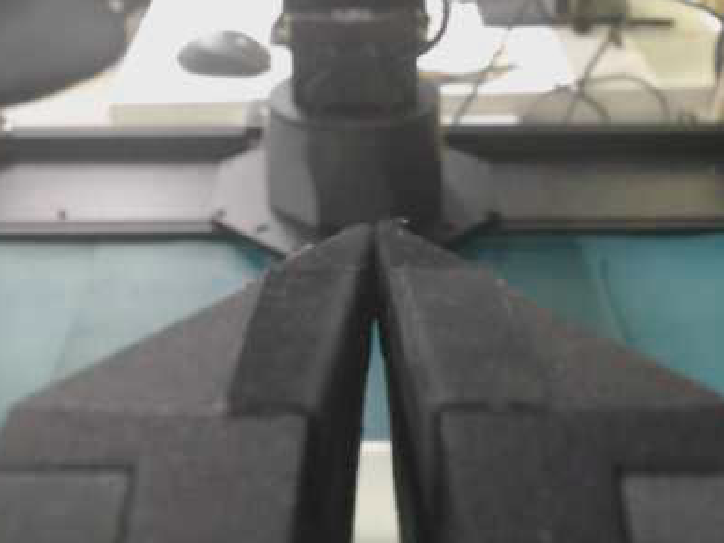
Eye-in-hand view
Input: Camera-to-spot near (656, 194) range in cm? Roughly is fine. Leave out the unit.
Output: 89
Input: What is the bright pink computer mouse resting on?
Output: The computer mouse is dark grey or black, not bright pink, and it rests on a white surface.
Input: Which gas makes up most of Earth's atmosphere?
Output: Nitrogen
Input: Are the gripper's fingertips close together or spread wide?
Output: The gripper's fingertips are close together.
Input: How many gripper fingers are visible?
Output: Two gripper fingers are visible.
